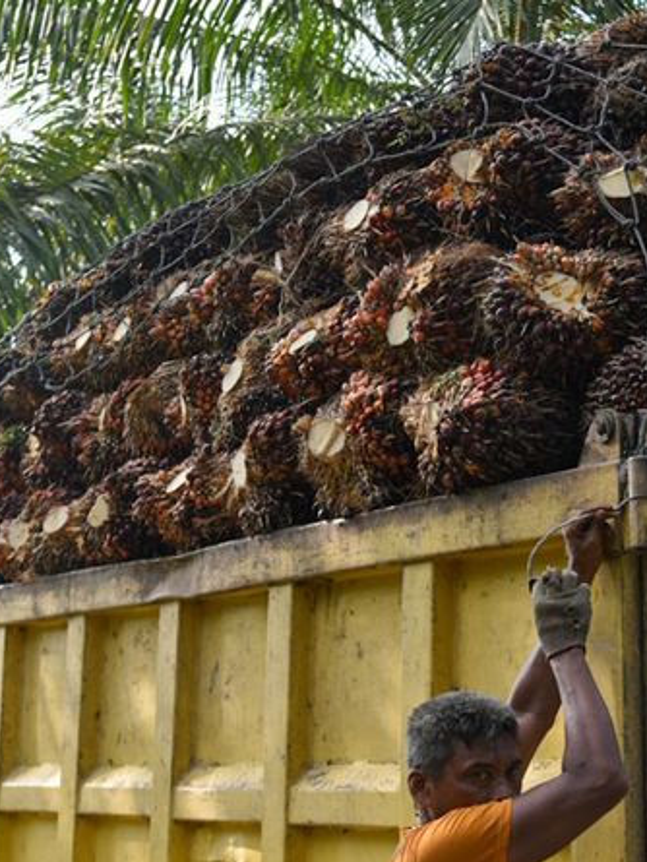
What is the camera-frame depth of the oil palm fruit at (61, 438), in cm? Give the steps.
Edge pixels: (62, 391), (53, 486)
Actual size across the view ≈ 30.0 cm
Apparent size = √((62 − 53)² + (486 − 391)²) = 95 px
Focal length ≈ 1530 px
Distance from the camera = focal length × actual size ÷ apparent size = 1530 × 30.0 ÷ 95 = 483.2 cm
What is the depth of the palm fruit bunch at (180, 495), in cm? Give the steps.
Edge pixels: (132, 509), (237, 509)
Actual size across the view ≈ 27.0 cm
Apparent size = 237 − 132 = 105 px
Distance from the camera = focal length × actual size ÷ apparent size = 1530 × 27.0 ÷ 105 = 393.4 cm
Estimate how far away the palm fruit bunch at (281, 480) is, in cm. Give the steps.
Edge pixels: (258, 417), (281, 529)
Actual size across the view ≈ 27.8 cm
Apparent size = √((281 − 258)² + (529 − 417)²) = 114 px
Distance from the camera = focal length × actual size ÷ apparent size = 1530 × 27.8 ÷ 114 = 373.1 cm
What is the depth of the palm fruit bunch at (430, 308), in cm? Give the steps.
Edge pixels: (343, 326), (480, 326)
Actual size across the view ≈ 30.4 cm
Apparent size = 480 − 343 = 137 px
Distance from the camera = focal length × actual size ÷ apparent size = 1530 × 30.4 ÷ 137 = 339.5 cm
